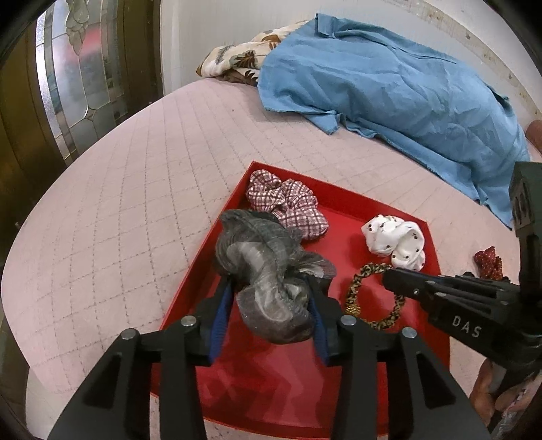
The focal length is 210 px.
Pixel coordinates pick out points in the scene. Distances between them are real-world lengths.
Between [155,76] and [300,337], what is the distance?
1087mm

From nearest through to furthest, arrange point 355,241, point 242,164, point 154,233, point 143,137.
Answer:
point 154,233, point 355,241, point 242,164, point 143,137

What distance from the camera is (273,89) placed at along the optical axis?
41.6cm

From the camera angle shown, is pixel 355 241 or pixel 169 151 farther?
pixel 169 151

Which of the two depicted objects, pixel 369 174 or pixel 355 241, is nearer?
pixel 355 241

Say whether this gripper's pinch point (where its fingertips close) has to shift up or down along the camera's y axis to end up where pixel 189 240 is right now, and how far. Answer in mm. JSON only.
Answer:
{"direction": "up", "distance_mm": 22}

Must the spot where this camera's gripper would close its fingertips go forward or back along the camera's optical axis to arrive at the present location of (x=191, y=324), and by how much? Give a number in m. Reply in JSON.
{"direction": "back", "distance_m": 0.058}

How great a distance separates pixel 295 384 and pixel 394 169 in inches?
15.76

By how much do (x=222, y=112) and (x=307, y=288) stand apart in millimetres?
413

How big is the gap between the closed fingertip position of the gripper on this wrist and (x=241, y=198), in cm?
10.3

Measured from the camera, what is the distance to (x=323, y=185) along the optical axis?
22.4 centimetres

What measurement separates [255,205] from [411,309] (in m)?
0.20

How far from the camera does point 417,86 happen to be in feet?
1.11

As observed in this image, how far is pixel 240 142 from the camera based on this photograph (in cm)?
31.9

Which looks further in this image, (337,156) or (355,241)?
(337,156)

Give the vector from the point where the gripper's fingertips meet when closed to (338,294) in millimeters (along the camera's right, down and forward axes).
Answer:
(62, 26, 43)

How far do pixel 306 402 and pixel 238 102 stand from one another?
0.54 meters

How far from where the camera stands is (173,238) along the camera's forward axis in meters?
0.19

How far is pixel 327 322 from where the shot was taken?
76mm

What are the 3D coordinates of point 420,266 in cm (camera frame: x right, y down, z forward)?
(17.0, 4.4, 18.6)

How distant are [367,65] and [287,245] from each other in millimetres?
574

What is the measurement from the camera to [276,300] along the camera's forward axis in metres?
0.09

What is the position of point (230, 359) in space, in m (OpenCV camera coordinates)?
(-0.028, 0.097, 0.127)

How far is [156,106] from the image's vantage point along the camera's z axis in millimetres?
414

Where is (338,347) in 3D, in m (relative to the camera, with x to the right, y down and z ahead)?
(0.026, 0.045, 0.065)

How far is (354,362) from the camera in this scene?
0.05 metres

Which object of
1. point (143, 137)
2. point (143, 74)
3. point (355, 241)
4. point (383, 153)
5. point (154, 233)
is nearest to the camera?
point (154, 233)
